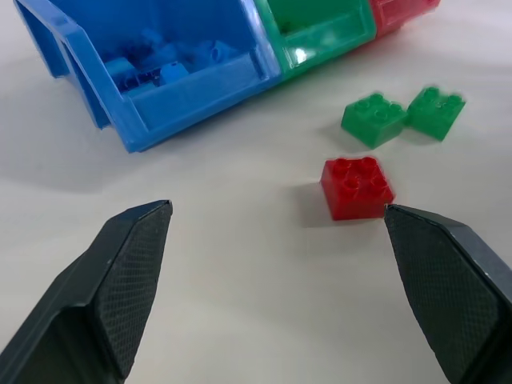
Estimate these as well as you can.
**Question:** Can you tell whether the red block is broader than 70 mm? Yes or no?
**Answer:** No.

**Question:** Could you estimate how far the red block is from the camera? I need it in millimeters. Just the number.
**Answer:** 175

